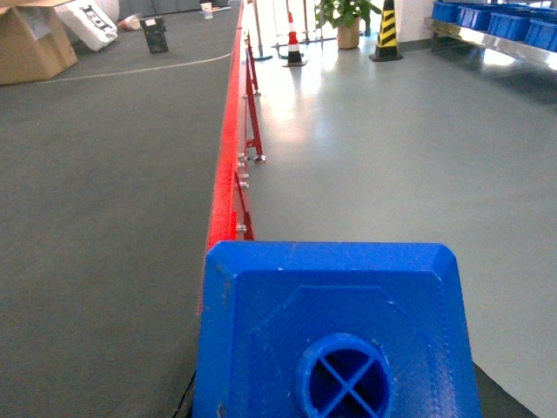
* **the spot at pixel 19,306 camera range:** 42.7 cm.
* **estimated depth of the spot at pixel 161,313:** 39.9 cm.
* **farther from lens, the spot at pixel 341,376 or the spot at pixel 184,200:** The spot at pixel 184,200.
* **measured distance the spot at pixel 436,276 to the spot at pixel 16,41:** 166.1 cm.
* **lens-to-spot at pixel 16,41 distance:** 124.1 cm.
* **camera range to the spot at pixel 214,67:** 123.9 cm.
* **depth of the spot at pixel 436,276:** 6.1 cm.
